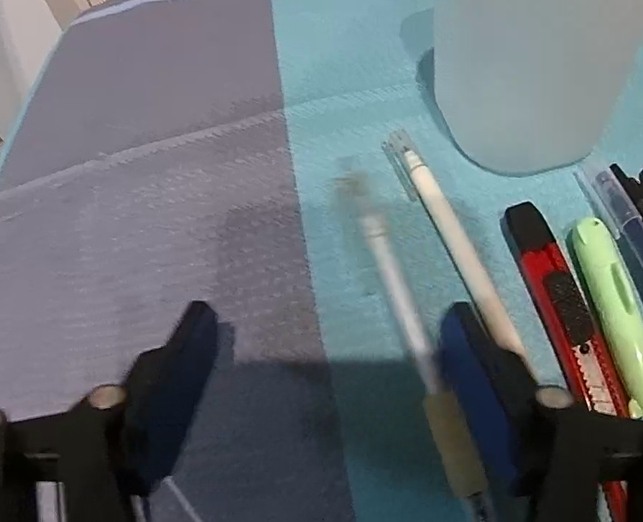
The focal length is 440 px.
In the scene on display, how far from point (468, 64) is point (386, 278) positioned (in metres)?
0.073

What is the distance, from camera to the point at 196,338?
0.348ft

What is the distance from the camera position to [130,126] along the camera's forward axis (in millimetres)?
194

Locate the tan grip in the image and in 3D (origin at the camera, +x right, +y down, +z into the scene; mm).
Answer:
[451, 441], at (35, 51, 112)

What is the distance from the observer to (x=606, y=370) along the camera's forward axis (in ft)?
0.350

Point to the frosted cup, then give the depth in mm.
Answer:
(539, 24), 93 mm

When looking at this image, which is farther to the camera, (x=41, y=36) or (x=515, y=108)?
(x=41, y=36)

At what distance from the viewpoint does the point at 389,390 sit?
12.3 centimetres

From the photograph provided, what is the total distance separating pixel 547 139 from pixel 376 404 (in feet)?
0.335

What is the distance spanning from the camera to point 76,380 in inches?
5.39

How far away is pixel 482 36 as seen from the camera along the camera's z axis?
4.26 inches

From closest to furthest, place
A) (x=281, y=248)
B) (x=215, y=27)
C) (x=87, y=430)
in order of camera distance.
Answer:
(x=87, y=430)
(x=281, y=248)
(x=215, y=27)

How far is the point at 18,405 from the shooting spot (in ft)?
0.440

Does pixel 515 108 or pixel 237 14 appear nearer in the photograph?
pixel 515 108

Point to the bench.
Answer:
[162, 103]

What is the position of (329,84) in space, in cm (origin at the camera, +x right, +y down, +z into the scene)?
(0.3, -7.8, 18.4)

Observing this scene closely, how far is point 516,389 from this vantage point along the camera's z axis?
3.18 inches

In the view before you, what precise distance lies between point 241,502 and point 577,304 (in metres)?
0.114

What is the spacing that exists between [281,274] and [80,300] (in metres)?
0.080

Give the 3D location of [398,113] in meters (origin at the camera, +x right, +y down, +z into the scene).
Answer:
(0.031, -0.060, 0.170)
